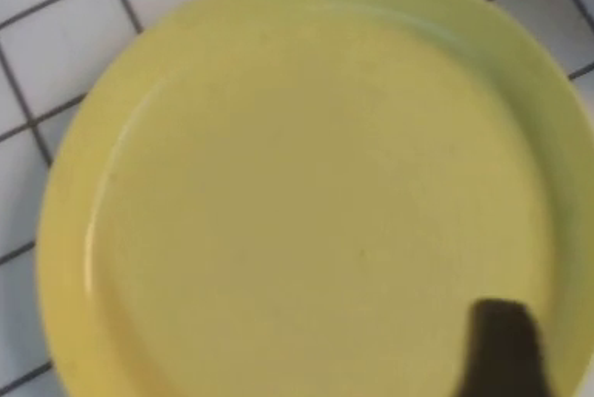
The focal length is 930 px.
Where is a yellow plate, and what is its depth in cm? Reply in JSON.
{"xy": [338, 153], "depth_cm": 32.3}
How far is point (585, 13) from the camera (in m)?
0.334
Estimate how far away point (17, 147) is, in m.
0.335
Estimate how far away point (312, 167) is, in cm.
32.3
